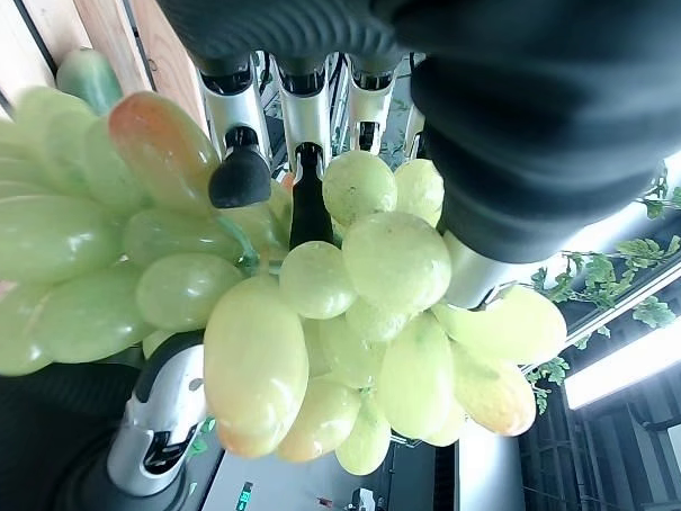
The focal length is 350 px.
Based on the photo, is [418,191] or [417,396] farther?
[418,191]

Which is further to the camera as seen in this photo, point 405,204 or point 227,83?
point 405,204

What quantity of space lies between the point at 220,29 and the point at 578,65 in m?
0.058

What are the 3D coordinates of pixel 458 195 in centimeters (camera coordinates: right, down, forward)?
(2.1, -1.1, 6.2)

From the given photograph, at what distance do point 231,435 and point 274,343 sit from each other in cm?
2.3

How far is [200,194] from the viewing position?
0.334ft

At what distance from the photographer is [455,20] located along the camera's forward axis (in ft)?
0.155

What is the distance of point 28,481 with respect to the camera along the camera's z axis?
0.136 metres

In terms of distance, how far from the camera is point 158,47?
15.09 inches

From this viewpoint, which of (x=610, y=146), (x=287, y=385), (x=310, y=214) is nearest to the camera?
(x=610, y=146)

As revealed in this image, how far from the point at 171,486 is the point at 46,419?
5.7 cm

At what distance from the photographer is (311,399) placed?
0.103 metres

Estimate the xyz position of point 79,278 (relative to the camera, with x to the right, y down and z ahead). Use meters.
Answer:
(-0.074, 0.007, 0.102)

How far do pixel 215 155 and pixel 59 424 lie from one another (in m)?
0.127

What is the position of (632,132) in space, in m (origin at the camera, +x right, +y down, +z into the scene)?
(0.038, -0.016, 0.046)

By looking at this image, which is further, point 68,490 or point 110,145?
point 68,490

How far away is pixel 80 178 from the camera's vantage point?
104mm

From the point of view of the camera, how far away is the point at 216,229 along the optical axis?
108mm

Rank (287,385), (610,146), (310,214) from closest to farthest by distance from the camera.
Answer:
(610,146), (287,385), (310,214)

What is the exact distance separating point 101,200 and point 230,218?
35mm

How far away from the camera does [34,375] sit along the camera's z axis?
139mm

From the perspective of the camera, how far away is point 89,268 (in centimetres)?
10.3

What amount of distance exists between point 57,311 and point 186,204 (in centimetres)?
4.4
